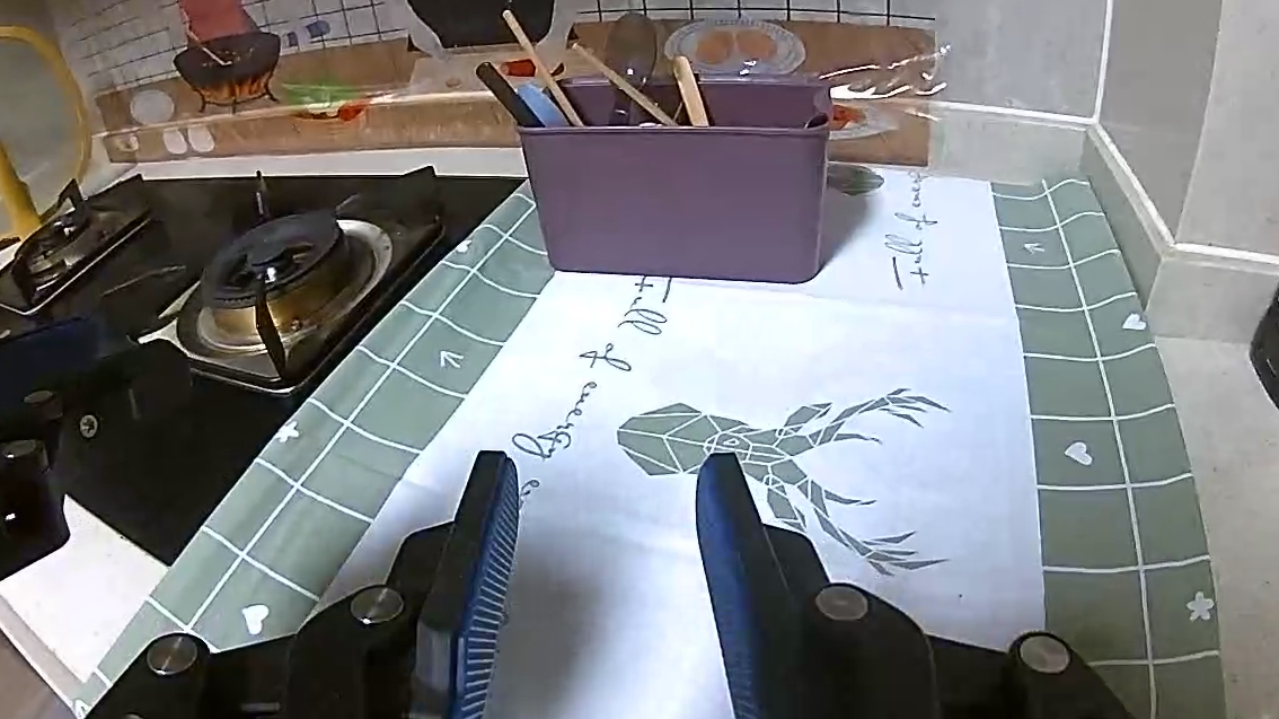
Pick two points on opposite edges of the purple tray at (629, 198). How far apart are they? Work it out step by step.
True size ~ 18.0 cm
Edge pixels: (529, 177), (823, 180)
Size in pixels = sqrt((823 - 529)**2 + (180 - 177)**2) = 294 px
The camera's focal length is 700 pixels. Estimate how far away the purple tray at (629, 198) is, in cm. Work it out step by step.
Depth = focal length * true size / size in pixels = 700 * 18.0 / 294 = 42.9 cm
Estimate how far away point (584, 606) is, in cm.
26.2
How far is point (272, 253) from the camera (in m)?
0.470
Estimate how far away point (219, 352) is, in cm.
43.1
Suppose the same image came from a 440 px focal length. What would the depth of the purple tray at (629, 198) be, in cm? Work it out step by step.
Depth = focal length * true size / size in pixels = 440 * 18.0 / 294 = 26.9 cm
